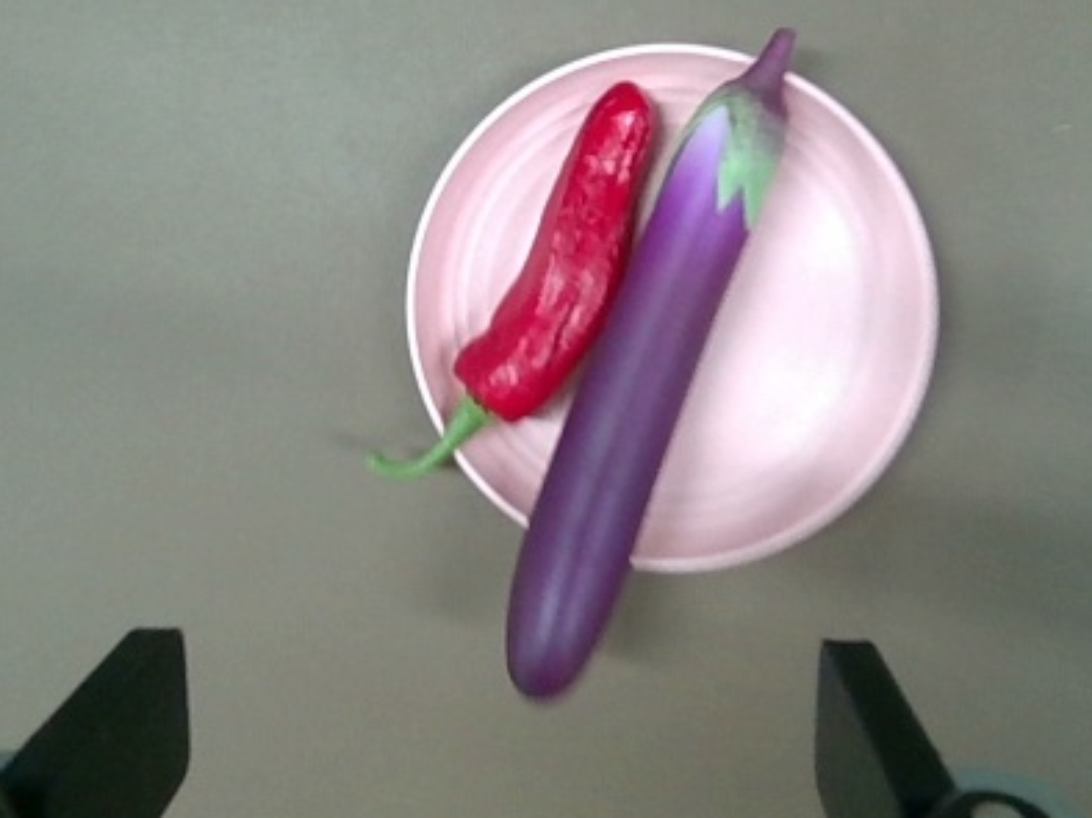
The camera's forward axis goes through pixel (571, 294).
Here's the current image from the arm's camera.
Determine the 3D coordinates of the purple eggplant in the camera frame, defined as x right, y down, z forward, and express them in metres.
0.024, 0.025, 0.376
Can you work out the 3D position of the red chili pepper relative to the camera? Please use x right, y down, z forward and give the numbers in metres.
-0.009, 0.010, 0.395
